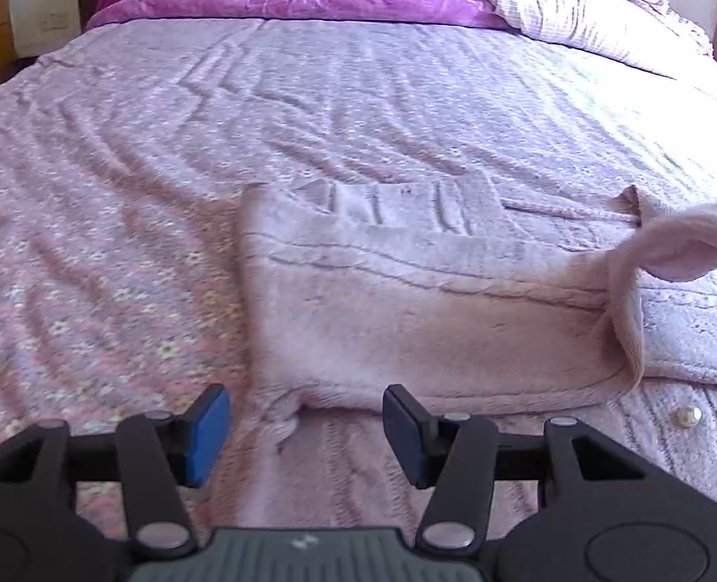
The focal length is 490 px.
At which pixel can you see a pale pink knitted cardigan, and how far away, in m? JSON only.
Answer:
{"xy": [398, 332], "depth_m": 0.238}

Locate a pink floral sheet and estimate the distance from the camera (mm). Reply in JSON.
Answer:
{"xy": [4, 279], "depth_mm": 257}

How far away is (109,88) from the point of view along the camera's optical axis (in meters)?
0.57

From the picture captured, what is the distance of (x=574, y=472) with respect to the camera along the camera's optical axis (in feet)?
0.25

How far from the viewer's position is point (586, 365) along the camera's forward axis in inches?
9.42

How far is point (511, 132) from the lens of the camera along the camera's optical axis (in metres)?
0.51

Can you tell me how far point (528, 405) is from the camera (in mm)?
219

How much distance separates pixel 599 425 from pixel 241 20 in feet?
3.57

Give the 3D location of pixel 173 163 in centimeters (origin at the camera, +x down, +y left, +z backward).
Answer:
(-11.1, 16.0, -39.2)

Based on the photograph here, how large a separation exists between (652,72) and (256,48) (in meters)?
1.08

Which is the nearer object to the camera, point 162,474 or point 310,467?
point 162,474

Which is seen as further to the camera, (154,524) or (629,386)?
(629,386)

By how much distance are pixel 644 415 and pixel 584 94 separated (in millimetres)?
677

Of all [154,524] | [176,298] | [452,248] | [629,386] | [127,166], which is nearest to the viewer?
[154,524]

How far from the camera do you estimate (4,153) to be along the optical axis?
0.40 metres

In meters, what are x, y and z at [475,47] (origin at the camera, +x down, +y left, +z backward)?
(-0.478, -0.242, -0.866)

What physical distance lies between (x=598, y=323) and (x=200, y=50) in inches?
30.75

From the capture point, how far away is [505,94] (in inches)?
24.85

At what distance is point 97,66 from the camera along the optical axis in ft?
2.18
